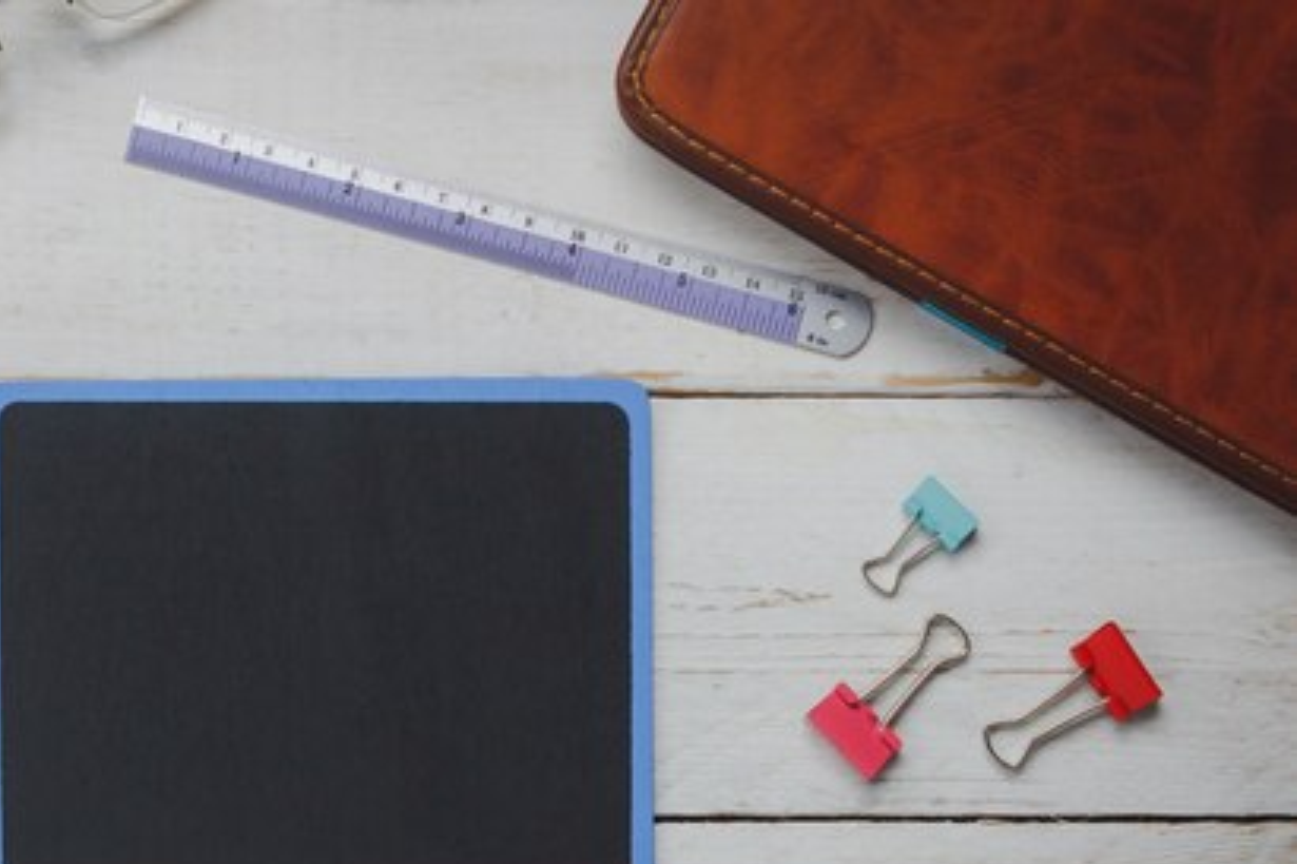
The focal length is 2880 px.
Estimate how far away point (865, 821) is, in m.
0.612
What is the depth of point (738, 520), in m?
0.615
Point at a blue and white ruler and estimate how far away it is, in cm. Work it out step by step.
Position in the image: (507, 232)
Endpoints: (134, 131), (868, 333)
Size in pixels = √((868 − 134)² + (333 − 131)²) = 761 px
Real size ≈ 16.2 cm
Distance from the camera = focal length × real size / size in pixels = 2880 × 16.2 / 761 = 61.3 cm
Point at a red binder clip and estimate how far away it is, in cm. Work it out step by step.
Position in the image: (1105, 682)
Endpoints: (988, 754), (1140, 659)
Size in pixels = √((1140 − 988)² + (754 − 659)²) = 179 px
Real size ≈ 3.8 cm
Distance from the camera = focal length × real size / size in pixels = 2880 × 3.8 / 179 = 61.1 cm
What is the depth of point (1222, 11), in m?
0.589
